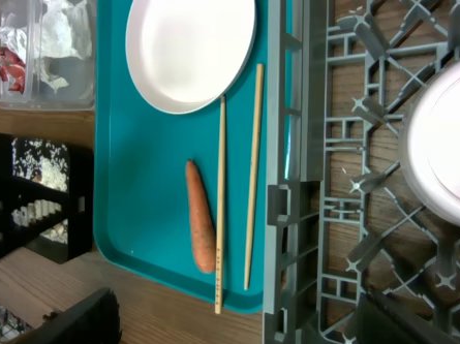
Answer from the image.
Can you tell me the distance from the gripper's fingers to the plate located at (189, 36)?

36.4cm

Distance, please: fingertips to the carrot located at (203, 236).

28.0cm

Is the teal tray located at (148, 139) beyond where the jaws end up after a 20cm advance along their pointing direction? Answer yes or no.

yes

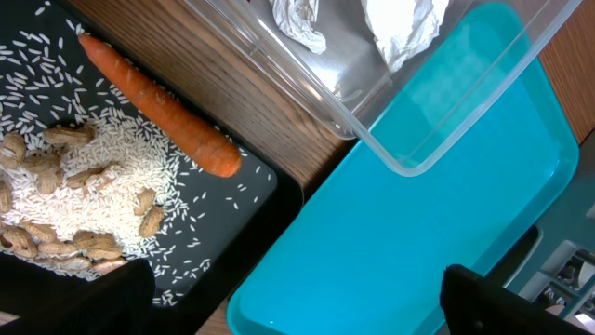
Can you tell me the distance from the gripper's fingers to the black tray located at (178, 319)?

22.9cm

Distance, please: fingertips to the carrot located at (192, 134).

14.8cm

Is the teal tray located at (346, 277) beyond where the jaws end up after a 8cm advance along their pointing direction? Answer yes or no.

yes

